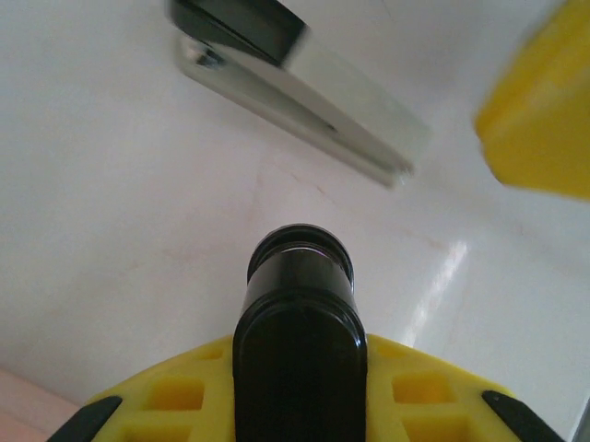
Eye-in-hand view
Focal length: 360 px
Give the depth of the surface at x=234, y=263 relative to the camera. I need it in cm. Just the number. 19.5
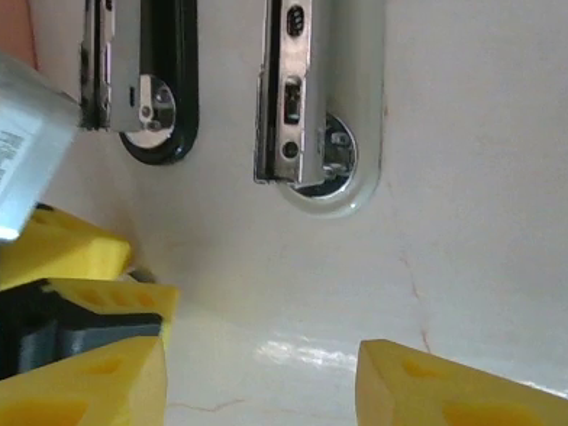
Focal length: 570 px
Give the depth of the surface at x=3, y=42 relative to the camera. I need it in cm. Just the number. 23.3
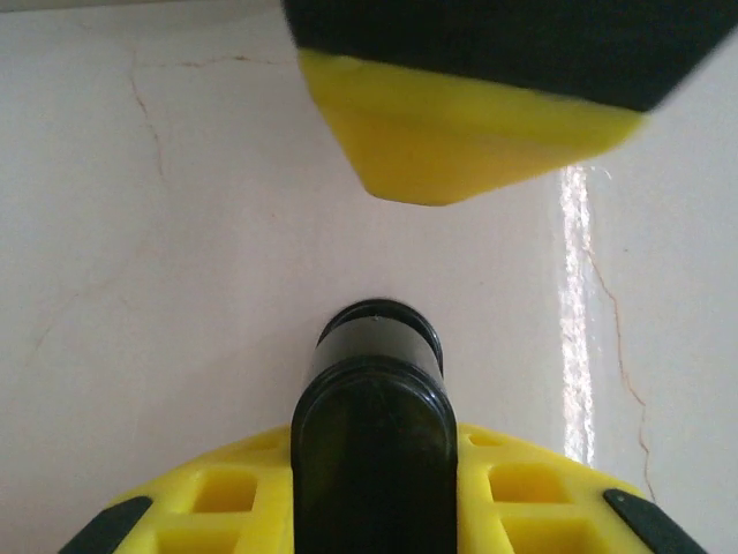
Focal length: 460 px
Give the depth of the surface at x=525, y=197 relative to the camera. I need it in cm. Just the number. 13.7
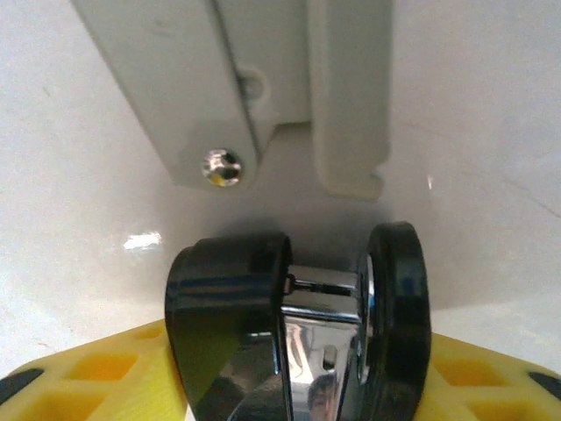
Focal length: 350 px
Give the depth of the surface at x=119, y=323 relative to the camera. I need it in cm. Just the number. 10.6
